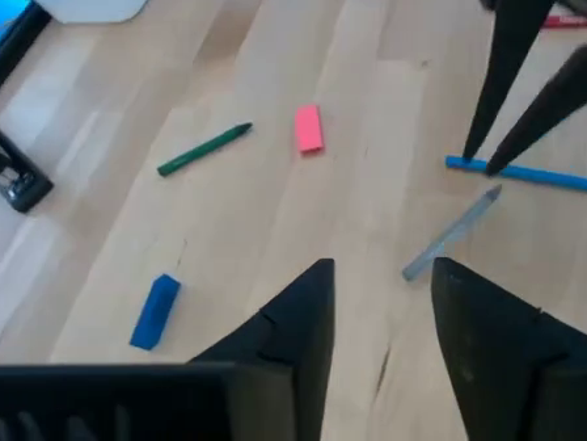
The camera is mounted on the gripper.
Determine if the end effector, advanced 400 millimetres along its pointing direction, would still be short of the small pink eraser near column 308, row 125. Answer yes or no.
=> no
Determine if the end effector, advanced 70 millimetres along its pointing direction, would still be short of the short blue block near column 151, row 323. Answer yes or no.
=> yes
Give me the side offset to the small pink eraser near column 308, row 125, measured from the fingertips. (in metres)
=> left by 0.040 metres
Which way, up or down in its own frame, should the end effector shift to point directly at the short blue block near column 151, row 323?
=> down
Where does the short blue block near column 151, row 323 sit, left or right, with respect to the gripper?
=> left
